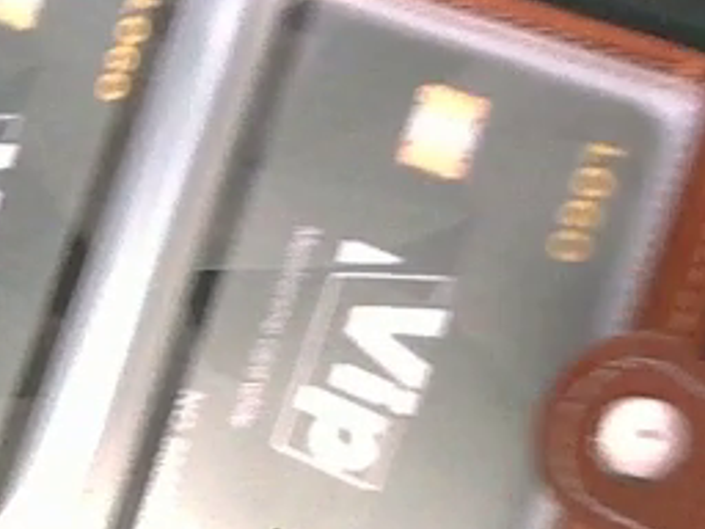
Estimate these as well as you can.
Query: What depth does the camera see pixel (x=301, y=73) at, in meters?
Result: 0.146 meters
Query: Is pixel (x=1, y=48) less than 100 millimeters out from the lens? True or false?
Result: False
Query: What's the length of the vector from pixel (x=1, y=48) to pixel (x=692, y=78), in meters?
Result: 0.097 meters
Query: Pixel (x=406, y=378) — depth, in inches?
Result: 5.5 inches
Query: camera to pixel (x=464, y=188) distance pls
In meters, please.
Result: 0.139 meters
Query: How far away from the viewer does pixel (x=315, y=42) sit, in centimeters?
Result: 14.5 centimeters
